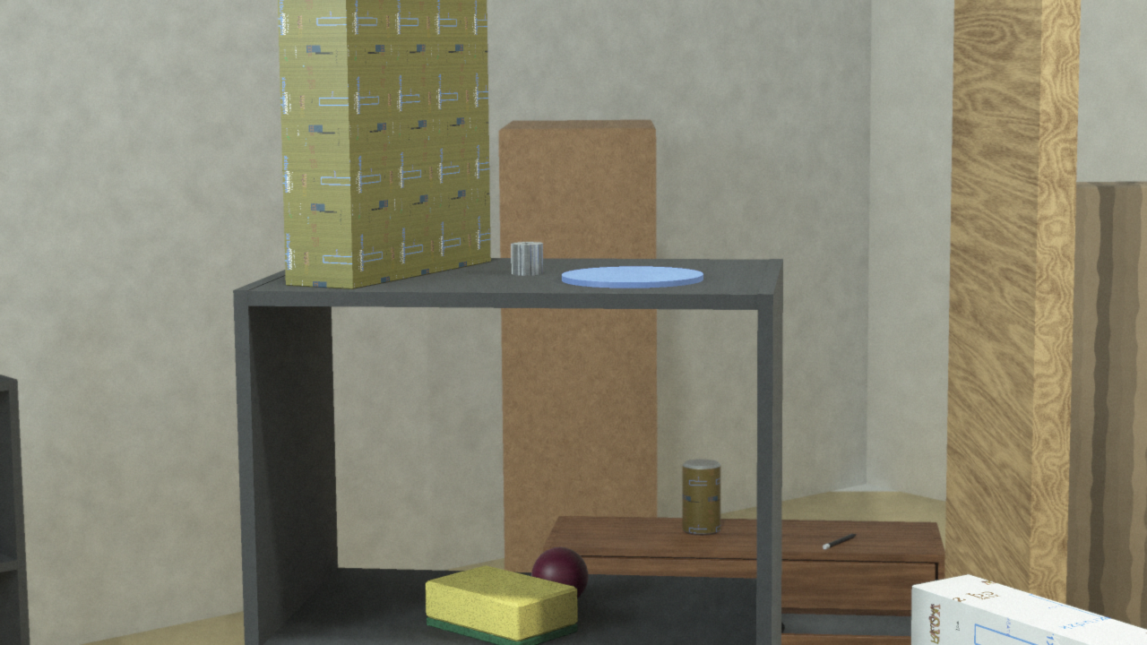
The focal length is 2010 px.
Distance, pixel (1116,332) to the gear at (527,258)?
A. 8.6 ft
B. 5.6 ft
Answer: A
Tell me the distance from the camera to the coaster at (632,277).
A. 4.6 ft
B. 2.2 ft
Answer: A
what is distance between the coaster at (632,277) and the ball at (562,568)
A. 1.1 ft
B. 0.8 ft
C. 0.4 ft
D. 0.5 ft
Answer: B
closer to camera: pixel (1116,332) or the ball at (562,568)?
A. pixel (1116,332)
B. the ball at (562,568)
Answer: B
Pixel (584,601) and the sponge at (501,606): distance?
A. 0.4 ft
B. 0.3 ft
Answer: A
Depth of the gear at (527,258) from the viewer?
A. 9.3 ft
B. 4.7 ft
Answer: B
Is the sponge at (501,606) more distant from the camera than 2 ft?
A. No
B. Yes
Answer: B
